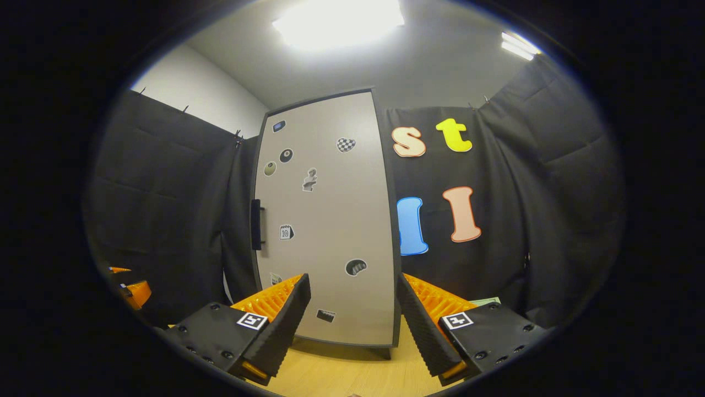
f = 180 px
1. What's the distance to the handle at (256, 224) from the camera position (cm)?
38.9
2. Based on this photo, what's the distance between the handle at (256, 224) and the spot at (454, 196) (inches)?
33.5
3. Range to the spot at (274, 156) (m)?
0.454
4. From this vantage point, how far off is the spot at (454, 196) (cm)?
78.2
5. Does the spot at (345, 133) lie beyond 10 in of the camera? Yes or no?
Yes
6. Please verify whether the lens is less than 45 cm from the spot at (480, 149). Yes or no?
No
